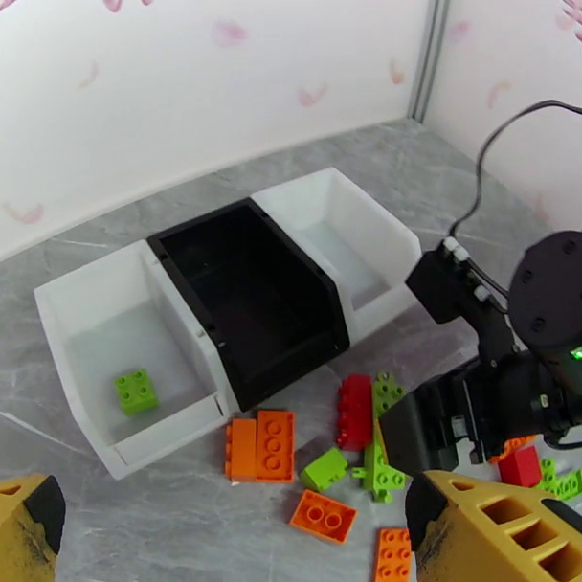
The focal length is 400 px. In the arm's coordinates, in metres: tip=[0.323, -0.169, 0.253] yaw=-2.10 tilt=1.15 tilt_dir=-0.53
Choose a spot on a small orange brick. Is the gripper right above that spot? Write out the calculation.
Small orange brick: pixel (242, 431)
Where the gripper would land: (238, 550)
Gap right in the picture ≈ 0.004 m
Gap up in the picture ≈ 0.098 m
Picture right, in the arm's axes = (cos(yaw), sin(yaw)) = (cos(-2.10), sin(-2.10)) = (-0.505, -0.863)
Picture up, in the arm's axes = (-sin(yaw), cos(yaw)) = (0.863, -0.505)
Move = gap right × picture right + gap up × picture up = 0.004 × (-0.505, -0.863) + 0.098 × (0.863, -0.505) = (0.083, -0.053) m
Goal = tip + move = (0.323, -0.169) + (0.083, -0.053) = (0.406, -0.222) m
Length of the move = √(0.083² + (-0.053)²) = 0.098 m
Lined up (within 0.02 m)? 0.098 ≥ 0.02, so no
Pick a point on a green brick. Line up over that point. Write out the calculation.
Green brick: pixel (135, 392)
Where the gripper would land: (238, 550)
Gap right in the picture ≈ -0.092 m
Gap up in the picture ≈ 0.136 m
Picture right, in the arm's axes = (cos(yaw), sin(yaw)) = (cos(-2.10), sin(-2.10)) = (-0.505, -0.863)
Picture up, in the arm's axes = (-sin(yaw), cos(yaw)) = (0.863, -0.505)
Move = gap right × picture right + gap up × picture up = -0.092 × (-0.505, -0.863) + 0.136 × (0.863, -0.505) = (0.164, 0.011) m
Goal = tip + move = (0.323, -0.169) + (0.164, 0.011) = (0.487, -0.158) m
Length of the move = √(0.164² + 0.011²) = 0.164 m
Lined up before moving (within 0.02 m)? 0.164 ≥ 0.02, so no
